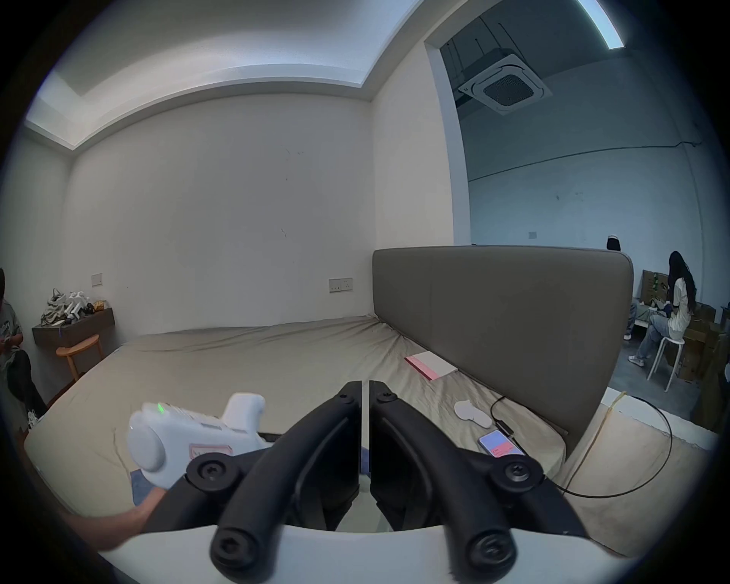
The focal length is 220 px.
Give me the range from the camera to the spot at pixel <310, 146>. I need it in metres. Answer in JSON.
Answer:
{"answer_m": 1.32}
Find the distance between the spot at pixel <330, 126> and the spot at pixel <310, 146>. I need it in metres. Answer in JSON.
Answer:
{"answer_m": 0.25}
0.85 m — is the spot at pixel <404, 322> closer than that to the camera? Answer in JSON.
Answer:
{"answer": false}
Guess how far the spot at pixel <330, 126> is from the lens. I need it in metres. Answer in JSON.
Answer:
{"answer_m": 1.34}
